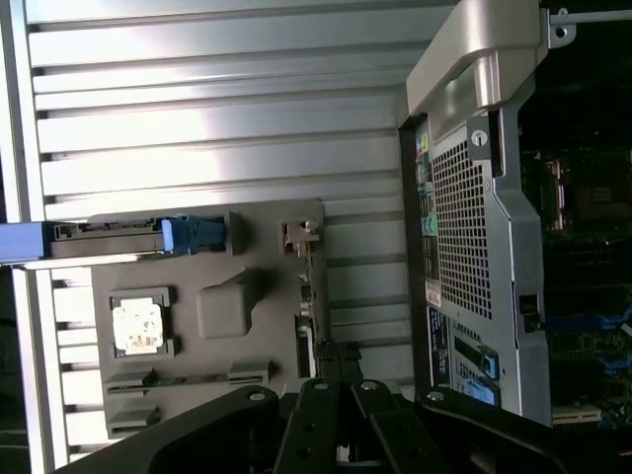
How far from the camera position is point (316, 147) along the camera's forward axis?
1.186ft

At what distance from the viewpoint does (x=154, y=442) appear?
0.080m

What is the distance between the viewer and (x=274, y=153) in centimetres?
36.2

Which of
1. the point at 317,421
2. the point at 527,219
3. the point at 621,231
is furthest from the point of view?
the point at 621,231

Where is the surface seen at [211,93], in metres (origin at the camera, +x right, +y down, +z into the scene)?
(-0.096, -0.138, 0.360)

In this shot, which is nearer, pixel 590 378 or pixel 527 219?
pixel 527 219

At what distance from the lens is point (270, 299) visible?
14.26 inches

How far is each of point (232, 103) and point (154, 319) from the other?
0.209m

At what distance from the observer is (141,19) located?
35.7 cm

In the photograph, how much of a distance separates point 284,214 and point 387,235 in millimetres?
97

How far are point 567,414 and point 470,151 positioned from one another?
0.278 meters

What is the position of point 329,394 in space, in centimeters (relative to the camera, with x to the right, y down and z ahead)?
(0.4, 4.0, 10.2)

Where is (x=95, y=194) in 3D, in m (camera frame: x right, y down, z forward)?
(-0.207, -0.045, 0.363)

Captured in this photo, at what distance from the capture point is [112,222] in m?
0.212

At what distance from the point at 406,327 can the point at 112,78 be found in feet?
1.184

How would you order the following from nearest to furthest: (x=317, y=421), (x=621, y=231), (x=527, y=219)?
(x=317, y=421), (x=527, y=219), (x=621, y=231)

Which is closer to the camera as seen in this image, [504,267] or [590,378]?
[504,267]

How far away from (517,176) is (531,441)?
0.548ft

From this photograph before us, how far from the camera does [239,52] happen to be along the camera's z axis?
35.8cm

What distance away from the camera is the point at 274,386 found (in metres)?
0.364

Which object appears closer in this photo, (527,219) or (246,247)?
(527,219)

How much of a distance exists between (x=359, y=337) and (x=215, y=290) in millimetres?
186

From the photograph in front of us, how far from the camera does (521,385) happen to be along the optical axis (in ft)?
0.660
